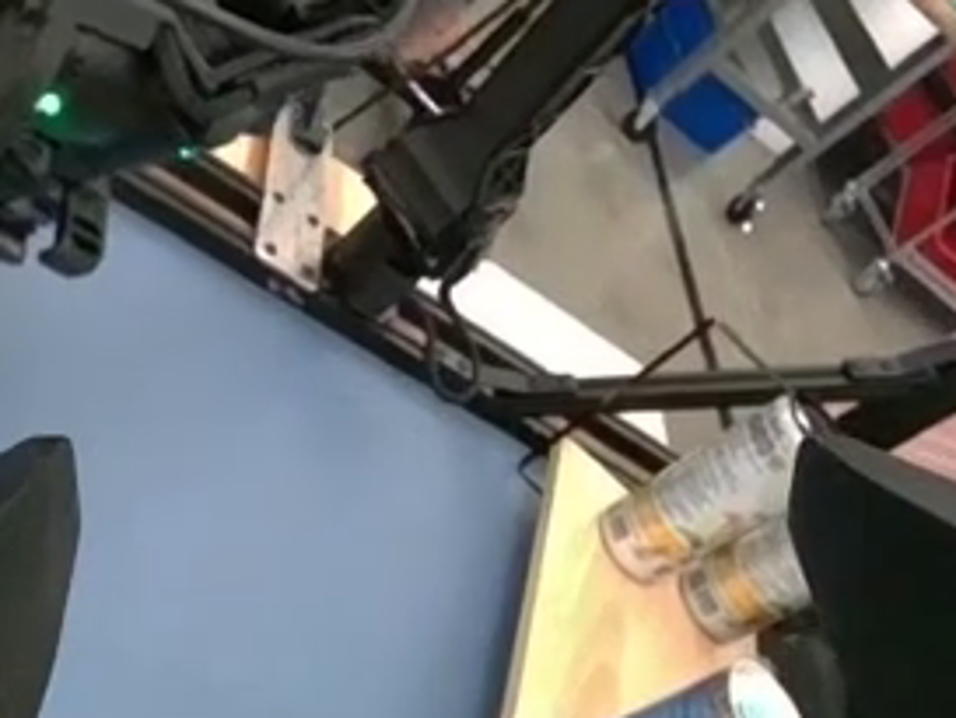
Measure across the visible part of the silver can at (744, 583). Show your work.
True size ~ 4.9 cm
Edge pixels: (728, 548), (764, 624)
Size in pixels = sqrt((764 - 728)**2 + (624 - 548)**2) = 84 px
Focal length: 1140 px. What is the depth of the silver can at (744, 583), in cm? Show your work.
Depth = focal length * true size / size in pixels = 1140 * 4.9 / 84 = 66.5 cm
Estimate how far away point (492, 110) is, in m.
0.641
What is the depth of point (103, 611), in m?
0.548
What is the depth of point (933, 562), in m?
0.085
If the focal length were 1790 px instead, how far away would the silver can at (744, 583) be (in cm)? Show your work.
Depth = focal length * true size / size in pixels = 1790 * 4.9 / 84 = 104.4 cm
